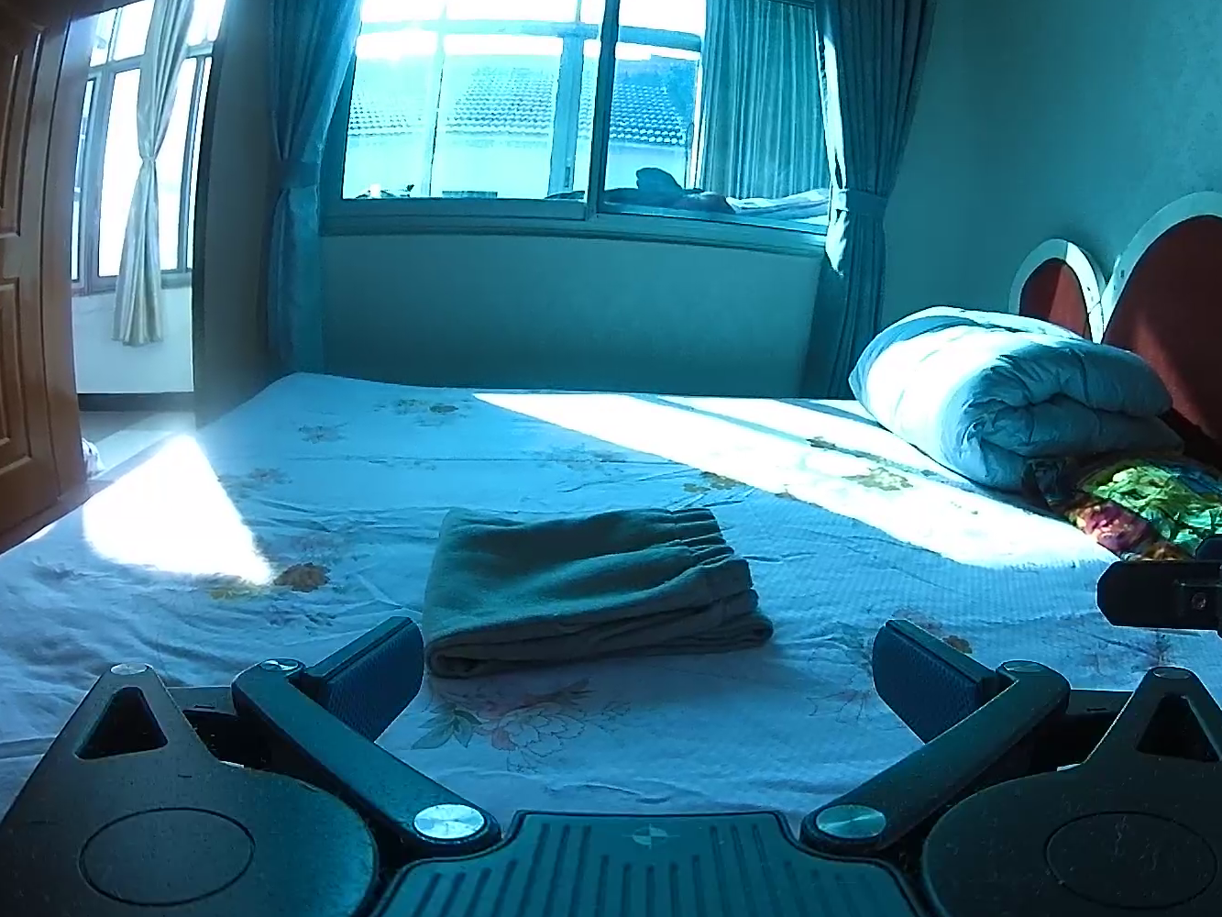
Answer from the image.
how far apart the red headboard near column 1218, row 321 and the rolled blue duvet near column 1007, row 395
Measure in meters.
~0.555 m

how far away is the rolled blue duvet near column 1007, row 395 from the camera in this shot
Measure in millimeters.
~1044 mm

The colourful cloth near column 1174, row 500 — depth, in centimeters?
~82.2 cm

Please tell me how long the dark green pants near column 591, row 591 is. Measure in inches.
~11.2 in

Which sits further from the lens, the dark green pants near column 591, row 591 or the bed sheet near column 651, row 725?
the dark green pants

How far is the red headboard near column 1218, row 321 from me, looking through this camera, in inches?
~39.2 in

